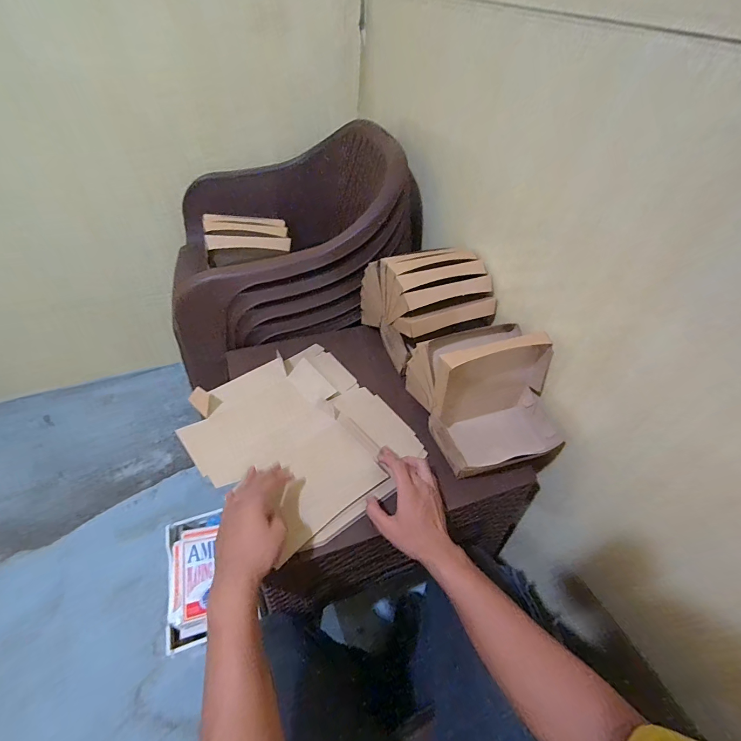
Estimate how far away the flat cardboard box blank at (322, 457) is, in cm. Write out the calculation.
Opposite edges: (195, 389), (326, 543)
Real size ≈ 33.4 cm
Apparent size = √((326 − 195)² + (543 − 389)²) = 202 px
Focal length ≈ 380 px
Distance = focal length × real size ÷ apparent size = 380 × 33.4 ÷ 202 = 62.8 cm
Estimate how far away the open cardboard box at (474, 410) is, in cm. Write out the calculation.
Opposite edges: (405, 387), (553, 353)
Real size ≈ 24.9 cm
Apparent size = √((553 − 405)² + (387 − 353)²) = 152 px
Distance = focal length × real size ÷ apparent size = 380 × 24.9 ÷ 152 = 62.2 cm
